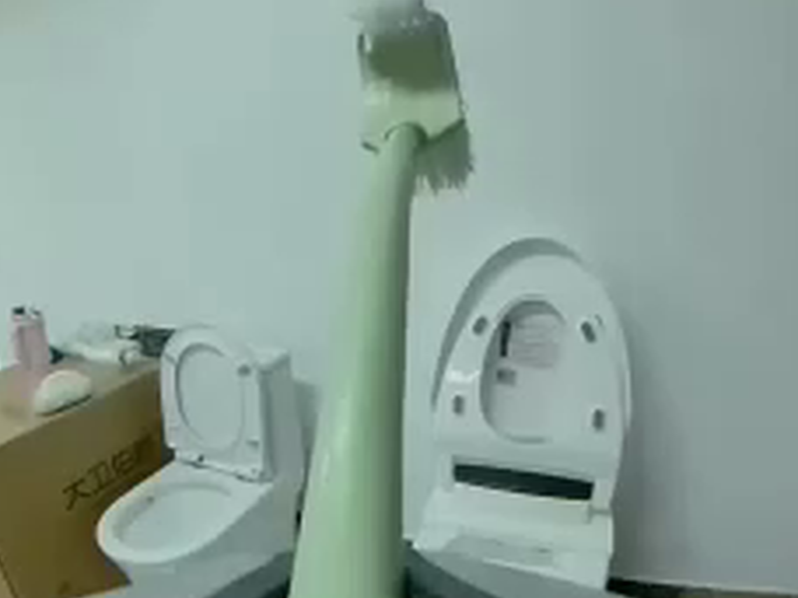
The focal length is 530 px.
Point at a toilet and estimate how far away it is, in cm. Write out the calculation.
Location: (533, 379)
Endpoints: (430, 394), (628, 420)
Span in pixels = sqrt((628 - 430)^2 + (420 - 394)^2) = 200 px
Real span ≈ 42.0 cm
Distance = focal length * real span / span in pixels = 530 * 42.0 / 200 = 111.3 cm
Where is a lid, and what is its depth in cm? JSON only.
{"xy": [208, 372], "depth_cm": 142.9}
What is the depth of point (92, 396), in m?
1.415
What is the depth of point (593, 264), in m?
1.113
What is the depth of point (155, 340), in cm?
177.8
